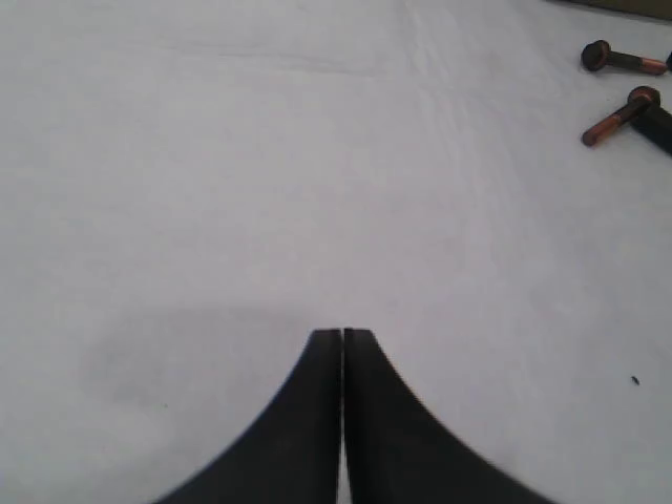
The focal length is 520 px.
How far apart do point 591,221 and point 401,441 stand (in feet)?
0.55

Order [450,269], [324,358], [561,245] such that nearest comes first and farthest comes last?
[324,358]
[450,269]
[561,245]

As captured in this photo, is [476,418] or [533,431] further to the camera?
[533,431]

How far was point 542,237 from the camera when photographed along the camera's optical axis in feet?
0.63

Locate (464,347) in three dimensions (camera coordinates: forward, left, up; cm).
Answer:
(16.8, -4.1, -3.8)

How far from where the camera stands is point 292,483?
62mm

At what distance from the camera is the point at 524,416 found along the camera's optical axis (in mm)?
194

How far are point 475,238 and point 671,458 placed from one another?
17.2 centimetres

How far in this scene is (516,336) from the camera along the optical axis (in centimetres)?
18.5

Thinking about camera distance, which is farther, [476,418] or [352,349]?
[476,418]

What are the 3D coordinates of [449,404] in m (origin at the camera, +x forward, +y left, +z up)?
(0.166, -0.036, -0.056)

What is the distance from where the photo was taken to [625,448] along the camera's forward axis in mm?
244

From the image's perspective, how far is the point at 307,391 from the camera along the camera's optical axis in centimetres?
8.7

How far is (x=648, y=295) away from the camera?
25.2 cm

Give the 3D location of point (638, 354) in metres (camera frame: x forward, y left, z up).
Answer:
(0.252, -0.146, -0.060)

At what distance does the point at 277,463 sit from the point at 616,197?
203 mm

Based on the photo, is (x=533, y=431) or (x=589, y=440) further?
(x=589, y=440)

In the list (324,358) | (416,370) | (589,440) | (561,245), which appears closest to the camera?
(324,358)

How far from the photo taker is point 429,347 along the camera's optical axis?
15.9cm

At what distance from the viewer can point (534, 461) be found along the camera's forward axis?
20.3cm

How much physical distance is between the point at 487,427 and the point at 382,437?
12.2cm

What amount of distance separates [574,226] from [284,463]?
0.17m
